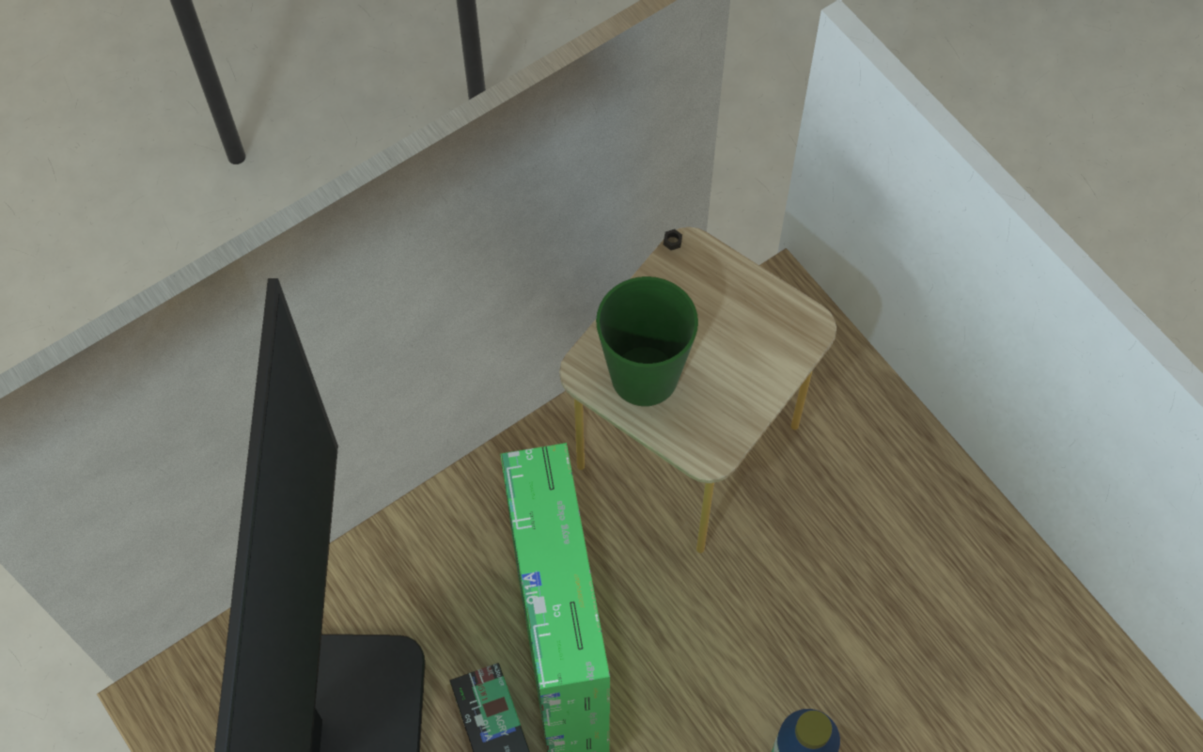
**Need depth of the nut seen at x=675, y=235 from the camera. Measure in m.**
About 1.55m

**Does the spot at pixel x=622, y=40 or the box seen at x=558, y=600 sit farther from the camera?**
The spot at pixel x=622, y=40

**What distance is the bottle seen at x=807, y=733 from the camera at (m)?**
About 1.44m

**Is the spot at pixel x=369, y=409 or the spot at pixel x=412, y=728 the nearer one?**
The spot at pixel x=412, y=728

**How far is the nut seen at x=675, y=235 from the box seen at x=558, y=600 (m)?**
About 0.38m

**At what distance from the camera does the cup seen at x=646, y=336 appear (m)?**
About 1.49m

